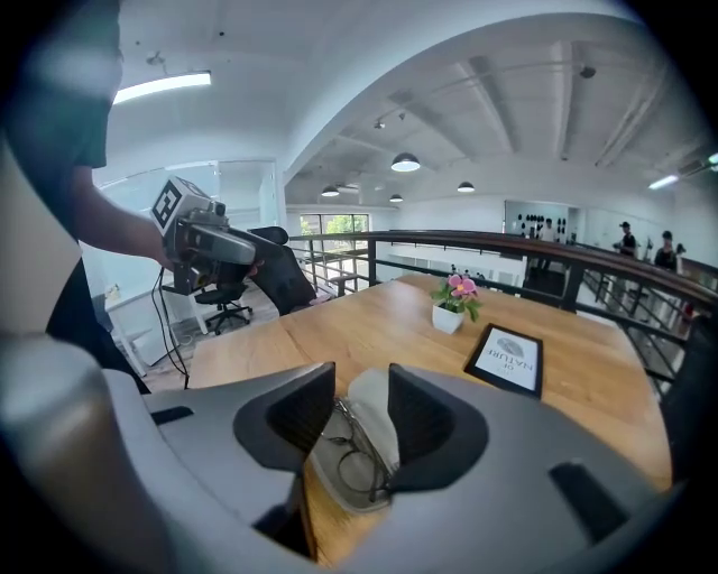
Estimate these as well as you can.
For the spot at pixel [340, 183] and the spot at pixel [440, 141], how much farther from the camera is the first? Tell me briefly.
Estimated 6.2 ft.
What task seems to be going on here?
Someone seems to be using hand-held grippers to handle a pair of glasses and their case.
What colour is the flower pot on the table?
White
Length of the straight line joining the spot at pixel [456, 212] and the dark railing at [505, 241]? Tell me briefly.
They're about 18.8 ft apart.
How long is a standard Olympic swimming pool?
A standard Olympic swimming pool is 50 metres long.
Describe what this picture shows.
A wide-angle view from a gripper over a wooden table with an open glasses case, a small potted flower and a framed print, beside a railing in a bright indoor space.
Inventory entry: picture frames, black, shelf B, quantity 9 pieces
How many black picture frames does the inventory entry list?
The entry lists 9 pieces.
